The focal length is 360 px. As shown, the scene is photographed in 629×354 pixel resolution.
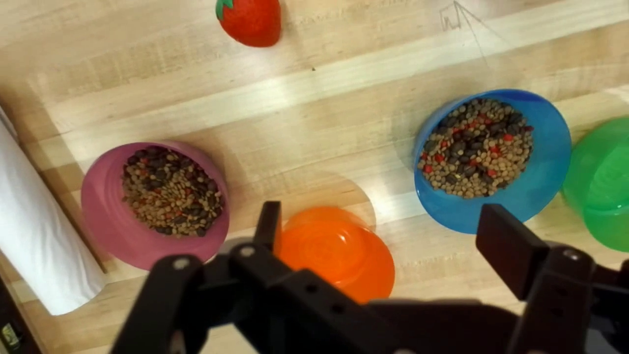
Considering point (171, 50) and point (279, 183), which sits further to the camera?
point (279, 183)

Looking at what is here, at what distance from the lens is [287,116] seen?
0.315 metres

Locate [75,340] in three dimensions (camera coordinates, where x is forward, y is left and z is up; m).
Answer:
(0.411, 0.273, -0.185)

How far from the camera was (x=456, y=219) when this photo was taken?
31.9 cm

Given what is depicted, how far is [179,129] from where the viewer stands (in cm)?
32.0

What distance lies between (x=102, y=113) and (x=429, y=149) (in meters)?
0.286

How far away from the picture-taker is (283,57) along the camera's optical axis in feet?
0.976

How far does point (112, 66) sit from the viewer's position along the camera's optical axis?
30.0 cm

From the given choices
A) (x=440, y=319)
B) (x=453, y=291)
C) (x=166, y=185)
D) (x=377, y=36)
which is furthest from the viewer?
(x=453, y=291)

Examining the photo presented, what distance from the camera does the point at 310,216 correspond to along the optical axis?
34.2 centimetres

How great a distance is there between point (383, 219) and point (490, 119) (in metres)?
0.130

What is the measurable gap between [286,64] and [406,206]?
0.172 metres

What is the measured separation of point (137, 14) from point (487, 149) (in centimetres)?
30.7

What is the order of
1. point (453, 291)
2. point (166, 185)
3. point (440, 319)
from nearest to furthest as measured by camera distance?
point (440, 319), point (166, 185), point (453, 291)

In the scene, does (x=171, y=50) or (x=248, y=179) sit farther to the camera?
(x=248, y=179)

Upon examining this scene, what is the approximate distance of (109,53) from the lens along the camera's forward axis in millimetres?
296

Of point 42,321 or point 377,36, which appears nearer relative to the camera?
point 377,36

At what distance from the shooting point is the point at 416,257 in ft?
1.205

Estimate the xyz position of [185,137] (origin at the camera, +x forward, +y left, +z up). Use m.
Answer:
(0.322, 0.116, 0.036)

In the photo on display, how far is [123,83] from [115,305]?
24.2cm

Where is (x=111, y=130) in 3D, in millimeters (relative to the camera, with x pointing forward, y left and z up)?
(320, 181, 42)

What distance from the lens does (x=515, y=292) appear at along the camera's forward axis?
0.434 feet

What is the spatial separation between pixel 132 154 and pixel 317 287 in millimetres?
275
